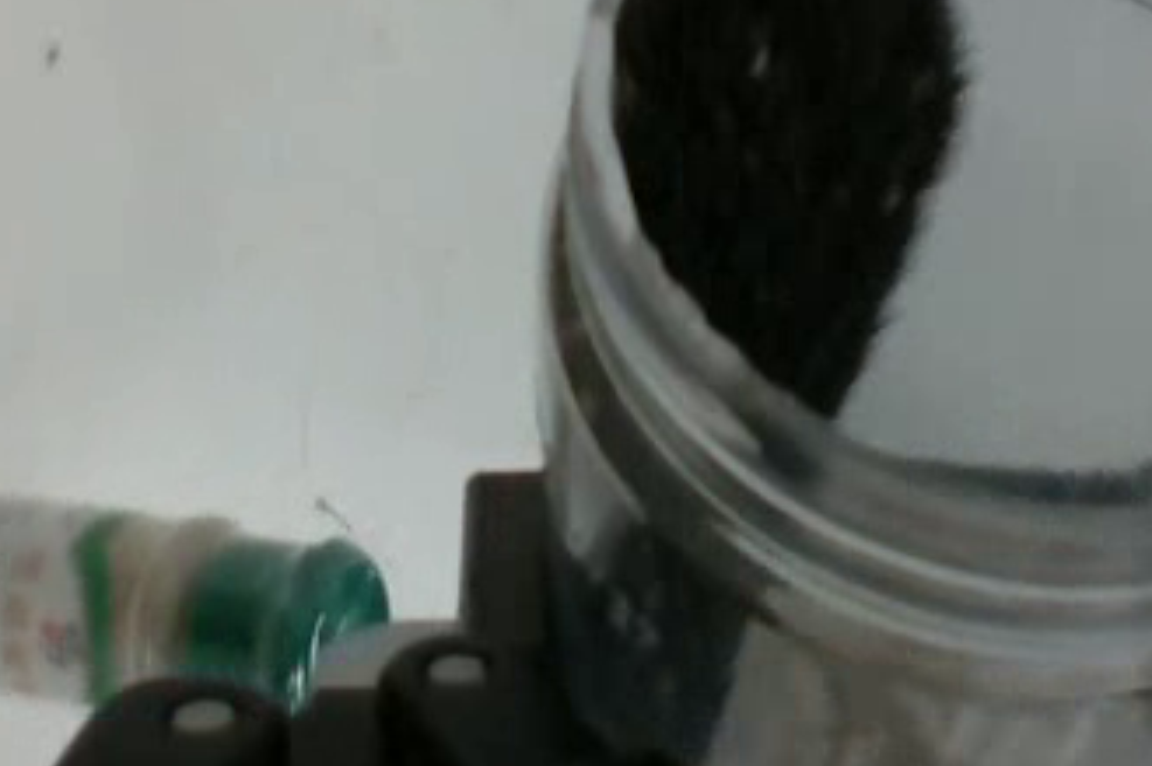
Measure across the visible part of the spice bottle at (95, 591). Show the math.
True span: about 3.5 cm
Endpoints: (80, 702), (108, 508)
Apparent span = sqrt((108 - 80)^2 + (702 - 508)^2) = 196 px
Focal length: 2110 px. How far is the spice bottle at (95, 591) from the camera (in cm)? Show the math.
Depth = focal length * true span / apparent span = 2110 * 3.5 / 196 = 37.7 cm
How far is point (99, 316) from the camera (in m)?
0.468
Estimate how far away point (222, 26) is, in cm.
50.5
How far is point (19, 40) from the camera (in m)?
0.436
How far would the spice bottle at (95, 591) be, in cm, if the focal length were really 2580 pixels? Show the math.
Depth = focal length * true span / apparent span = 2580 * 3.5 / 196 = 46.1 cm
